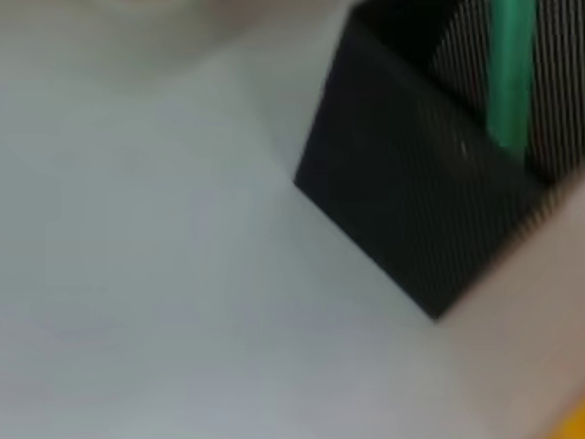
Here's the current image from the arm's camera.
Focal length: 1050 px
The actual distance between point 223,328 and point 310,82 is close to 9.9 cm.
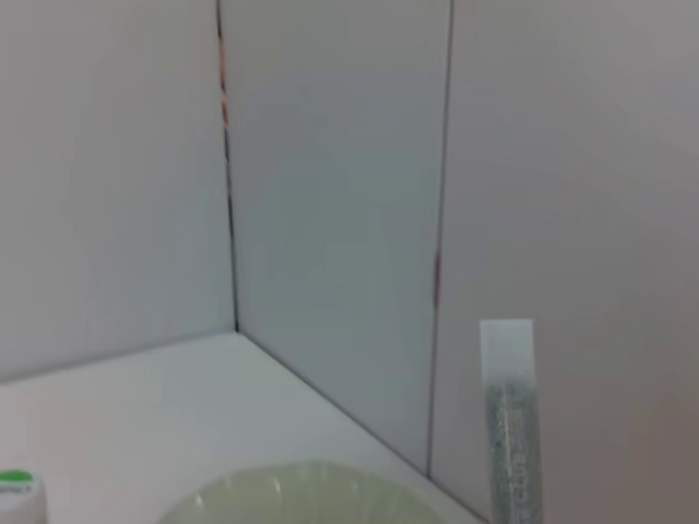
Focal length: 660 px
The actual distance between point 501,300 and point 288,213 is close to 32.3 cm.
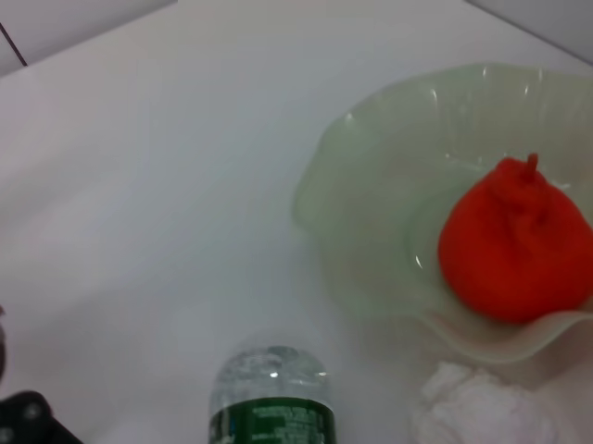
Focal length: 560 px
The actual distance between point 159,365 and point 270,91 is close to 26.8 cm.
